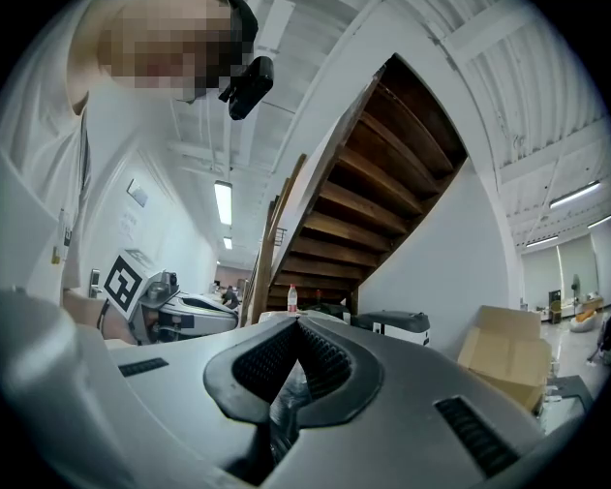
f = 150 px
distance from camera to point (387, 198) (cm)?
114 centimeters
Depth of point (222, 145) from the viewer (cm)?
101 centimeters
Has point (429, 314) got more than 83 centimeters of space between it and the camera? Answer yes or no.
yes
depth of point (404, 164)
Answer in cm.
92 centimeters
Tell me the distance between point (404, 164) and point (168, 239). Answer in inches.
102 inches
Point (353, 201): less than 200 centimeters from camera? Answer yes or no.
yes
